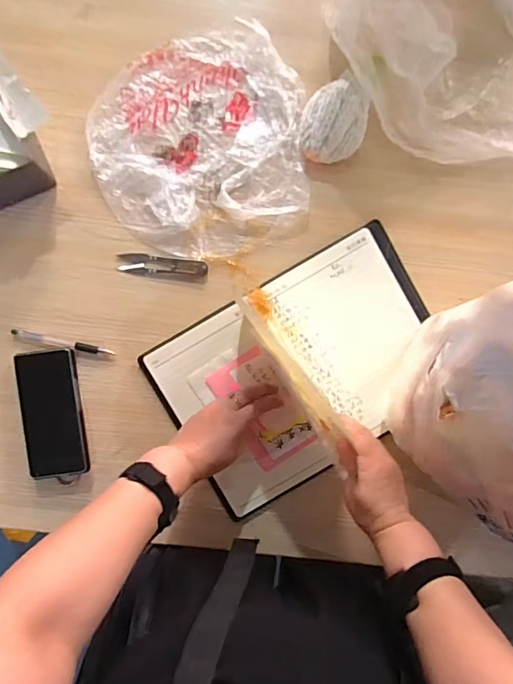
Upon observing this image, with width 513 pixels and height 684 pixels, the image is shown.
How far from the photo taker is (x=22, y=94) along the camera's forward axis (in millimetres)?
586

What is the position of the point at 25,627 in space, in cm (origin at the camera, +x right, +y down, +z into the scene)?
(-16.5, 20.6, 32.6)

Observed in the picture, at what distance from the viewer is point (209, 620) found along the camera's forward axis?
1.279 feet

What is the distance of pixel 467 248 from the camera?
644 millimetres

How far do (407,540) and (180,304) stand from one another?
404 millimetres

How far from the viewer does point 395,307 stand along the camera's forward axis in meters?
0.64

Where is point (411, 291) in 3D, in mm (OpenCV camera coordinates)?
(208, -63, 640)

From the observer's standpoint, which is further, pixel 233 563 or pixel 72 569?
pixel 233 563

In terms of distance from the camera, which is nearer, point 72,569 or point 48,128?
point 72,569

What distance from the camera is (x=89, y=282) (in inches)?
25.44

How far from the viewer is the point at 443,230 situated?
0.65 metres

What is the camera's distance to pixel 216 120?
665mm

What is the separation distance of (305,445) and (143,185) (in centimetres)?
39.9

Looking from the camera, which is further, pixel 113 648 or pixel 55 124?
pixel 55 124

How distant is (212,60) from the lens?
2.194 ft

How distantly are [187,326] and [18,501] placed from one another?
324 millimetres

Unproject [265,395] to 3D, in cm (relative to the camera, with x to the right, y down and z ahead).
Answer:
(1.3, 6.8, 57.6)

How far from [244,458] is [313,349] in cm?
17.1

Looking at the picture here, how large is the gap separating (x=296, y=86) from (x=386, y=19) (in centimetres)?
12.4

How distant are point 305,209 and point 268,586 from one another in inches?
18.16

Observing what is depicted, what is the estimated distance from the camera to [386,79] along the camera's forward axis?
62.3cm

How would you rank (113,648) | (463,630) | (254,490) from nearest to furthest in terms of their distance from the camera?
1. (463,630)
2. (113,648)
3. (254,490)

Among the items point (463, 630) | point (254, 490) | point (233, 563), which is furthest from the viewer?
point (254, 490)
